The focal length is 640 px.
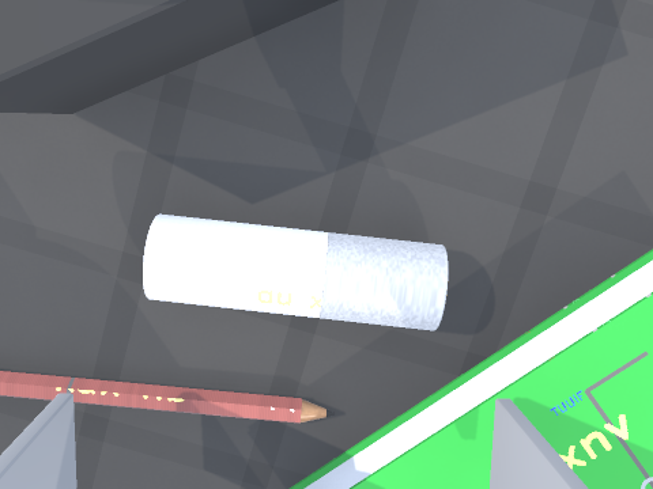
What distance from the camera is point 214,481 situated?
178mm

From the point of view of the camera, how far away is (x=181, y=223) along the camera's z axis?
149mm

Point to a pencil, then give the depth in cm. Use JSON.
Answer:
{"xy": [139, 395], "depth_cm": 16.6}

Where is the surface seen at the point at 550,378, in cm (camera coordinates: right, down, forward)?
(5.2, 3.1, 15.1)

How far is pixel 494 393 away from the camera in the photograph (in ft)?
0.517

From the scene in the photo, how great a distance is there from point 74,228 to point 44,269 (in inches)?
0.55

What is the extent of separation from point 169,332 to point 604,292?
0.114 m

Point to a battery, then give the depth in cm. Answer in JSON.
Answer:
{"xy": [295, 272], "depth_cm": 14.5}

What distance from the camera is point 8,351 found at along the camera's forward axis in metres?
0.170

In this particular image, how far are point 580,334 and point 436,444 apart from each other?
0.144 feet

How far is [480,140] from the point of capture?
0.160 m

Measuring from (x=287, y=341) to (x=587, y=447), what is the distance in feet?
0.254

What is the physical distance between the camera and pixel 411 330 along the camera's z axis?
16.9 centimetres

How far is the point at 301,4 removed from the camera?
13.9 cm

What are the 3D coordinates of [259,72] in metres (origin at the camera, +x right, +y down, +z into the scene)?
(-0.017, -0.042, 0.156)

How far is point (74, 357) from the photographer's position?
171 millimetres
